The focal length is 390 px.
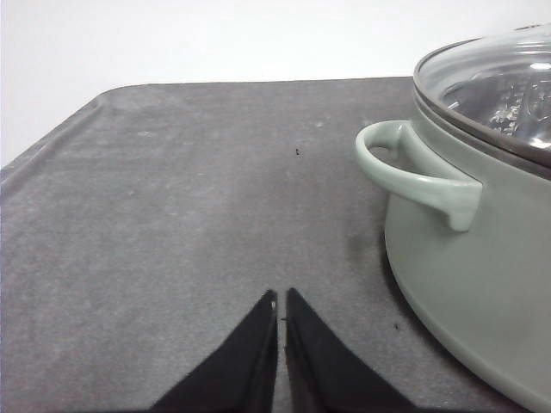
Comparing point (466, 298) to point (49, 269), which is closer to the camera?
point (466, 298)

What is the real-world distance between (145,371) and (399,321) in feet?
0.536

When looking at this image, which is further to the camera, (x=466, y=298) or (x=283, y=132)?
(x=283, y=132)

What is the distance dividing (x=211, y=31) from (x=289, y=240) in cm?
49.3

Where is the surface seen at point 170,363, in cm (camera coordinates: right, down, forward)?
(-7.1, 9.7, 24.2)

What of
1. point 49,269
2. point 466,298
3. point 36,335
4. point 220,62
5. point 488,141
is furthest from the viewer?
point 220,62

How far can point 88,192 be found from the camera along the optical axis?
41.5 centimetres

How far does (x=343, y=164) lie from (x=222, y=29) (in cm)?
38.6

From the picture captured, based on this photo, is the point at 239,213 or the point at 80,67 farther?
the point at 80,67

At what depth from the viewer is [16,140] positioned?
70.6 centimetres

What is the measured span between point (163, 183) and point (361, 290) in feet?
0.816

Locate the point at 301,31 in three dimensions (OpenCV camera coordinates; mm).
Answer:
(26, -300, 673)

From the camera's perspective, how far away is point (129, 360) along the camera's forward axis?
245 mm

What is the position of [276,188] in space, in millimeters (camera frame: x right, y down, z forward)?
(-10, -18, 406)

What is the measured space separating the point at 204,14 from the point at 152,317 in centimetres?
56.1

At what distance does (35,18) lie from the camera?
66.7 cm

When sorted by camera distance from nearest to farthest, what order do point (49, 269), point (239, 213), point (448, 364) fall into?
point (448, 364), point (49, 269), point (239, 213)

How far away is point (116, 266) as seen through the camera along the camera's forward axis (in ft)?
1.038

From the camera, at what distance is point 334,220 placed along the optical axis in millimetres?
356

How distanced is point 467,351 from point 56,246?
0.326 m

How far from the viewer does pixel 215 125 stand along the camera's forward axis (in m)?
0.559

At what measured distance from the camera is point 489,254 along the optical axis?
172 millimetres

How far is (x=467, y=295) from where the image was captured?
0.627ft
